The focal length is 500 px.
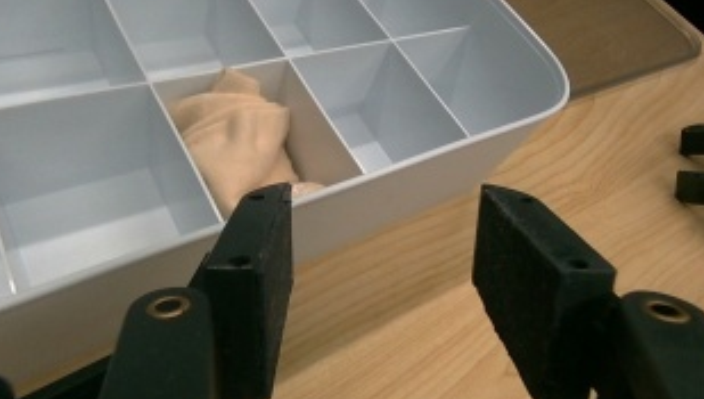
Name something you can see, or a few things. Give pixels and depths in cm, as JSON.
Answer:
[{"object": "crumpled beige cloth", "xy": [242, 133], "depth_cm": 19.6}]

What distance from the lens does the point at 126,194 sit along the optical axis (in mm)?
215

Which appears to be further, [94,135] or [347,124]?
[347,124]

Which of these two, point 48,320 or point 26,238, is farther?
point 26,238

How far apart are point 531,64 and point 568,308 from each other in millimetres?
213

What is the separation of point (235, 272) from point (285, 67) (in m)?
0.166

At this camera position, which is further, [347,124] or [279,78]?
[347,124]

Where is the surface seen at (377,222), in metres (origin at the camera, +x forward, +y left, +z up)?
(0.233, -0.012, -0.011)

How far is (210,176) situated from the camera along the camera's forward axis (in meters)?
0.188

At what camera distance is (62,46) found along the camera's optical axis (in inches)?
9.49

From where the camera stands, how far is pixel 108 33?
0.714ft

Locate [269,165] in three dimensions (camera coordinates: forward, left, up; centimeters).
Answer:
(20.7, 3.5, 1.4)

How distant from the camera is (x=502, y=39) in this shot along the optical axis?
26.8cm

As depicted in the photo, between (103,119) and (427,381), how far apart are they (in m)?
0.173

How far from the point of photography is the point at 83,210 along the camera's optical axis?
0.205 meters

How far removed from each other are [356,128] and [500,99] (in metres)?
0.082

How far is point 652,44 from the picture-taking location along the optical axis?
477mm

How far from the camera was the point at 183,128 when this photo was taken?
0.202 metres
